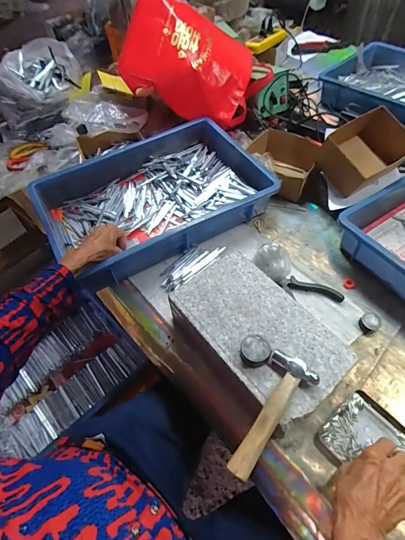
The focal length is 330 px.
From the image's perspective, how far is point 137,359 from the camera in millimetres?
760

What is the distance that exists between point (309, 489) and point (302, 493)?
11mm

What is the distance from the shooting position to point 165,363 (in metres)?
0.57

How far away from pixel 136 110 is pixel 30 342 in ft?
2.17

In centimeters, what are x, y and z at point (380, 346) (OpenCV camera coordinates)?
(27.7, 12.0, 51.3)

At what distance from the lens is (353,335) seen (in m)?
0.53

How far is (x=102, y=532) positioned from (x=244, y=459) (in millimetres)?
153

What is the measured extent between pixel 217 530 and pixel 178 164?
0.69 meters

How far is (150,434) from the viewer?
0.52 meters

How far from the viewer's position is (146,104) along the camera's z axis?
90.3cm

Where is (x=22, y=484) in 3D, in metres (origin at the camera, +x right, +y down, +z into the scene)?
(-0.156, 0.186, 0.285)

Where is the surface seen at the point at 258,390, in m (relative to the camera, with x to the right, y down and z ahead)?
(0.071, 0.152, 0.414)

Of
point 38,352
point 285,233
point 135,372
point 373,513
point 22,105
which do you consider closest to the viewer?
point 373,513

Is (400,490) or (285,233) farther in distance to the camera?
(285,233)

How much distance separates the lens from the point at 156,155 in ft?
2.61

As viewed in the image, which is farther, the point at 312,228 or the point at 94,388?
the point at 94,388

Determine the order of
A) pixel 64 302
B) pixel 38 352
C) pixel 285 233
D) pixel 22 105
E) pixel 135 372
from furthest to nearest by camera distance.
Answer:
pixel 22 105 > pixel 38 352 > pixel 135 372 > pixel 285 233 > pixel 64 302

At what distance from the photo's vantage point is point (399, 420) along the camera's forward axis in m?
0.45

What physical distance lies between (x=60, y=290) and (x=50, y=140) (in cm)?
65.6

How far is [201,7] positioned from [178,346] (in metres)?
1.25

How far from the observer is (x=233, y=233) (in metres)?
0.67

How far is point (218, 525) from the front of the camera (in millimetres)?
464

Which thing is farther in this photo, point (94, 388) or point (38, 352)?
point (38, 352)
